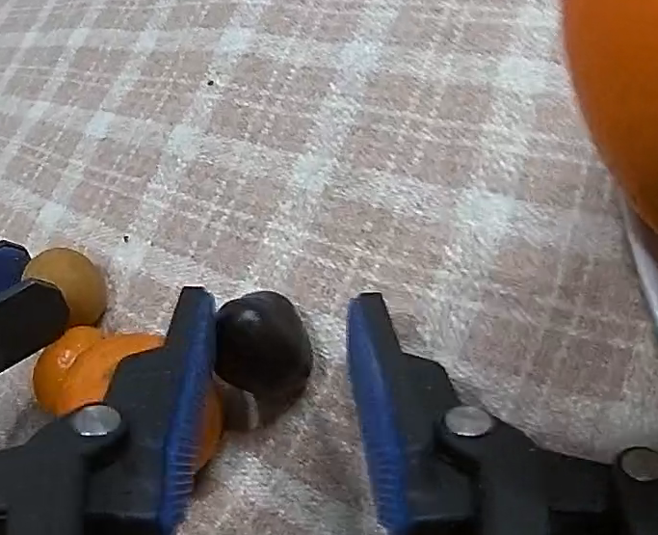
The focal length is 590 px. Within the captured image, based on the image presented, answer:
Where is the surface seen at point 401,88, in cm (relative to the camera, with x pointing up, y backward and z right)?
(4.8, -15.5, 2.0)

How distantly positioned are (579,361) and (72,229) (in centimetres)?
16.2

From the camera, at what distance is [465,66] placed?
5.86 inches

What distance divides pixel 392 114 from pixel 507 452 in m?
0.101

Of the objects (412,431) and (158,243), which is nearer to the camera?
(412,431)

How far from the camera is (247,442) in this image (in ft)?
0.457

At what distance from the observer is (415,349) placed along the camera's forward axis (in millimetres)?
131

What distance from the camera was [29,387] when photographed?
0.172 m

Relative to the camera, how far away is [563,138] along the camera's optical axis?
0.132 m

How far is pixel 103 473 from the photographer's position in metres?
0.073

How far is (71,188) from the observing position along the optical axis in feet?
0.654

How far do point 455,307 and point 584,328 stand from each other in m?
0.029

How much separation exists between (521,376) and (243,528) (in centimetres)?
7.2

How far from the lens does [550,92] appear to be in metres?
0.137

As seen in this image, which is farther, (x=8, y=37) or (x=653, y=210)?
(x=8, y=37)

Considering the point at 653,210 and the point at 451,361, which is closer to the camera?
the point at 653,210

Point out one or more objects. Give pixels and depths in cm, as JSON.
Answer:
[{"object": "dark chestnut-like fruit", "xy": [261, 338], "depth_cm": 12.7}]

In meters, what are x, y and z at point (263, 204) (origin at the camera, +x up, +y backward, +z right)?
(0.017, -0.162, -0.018)
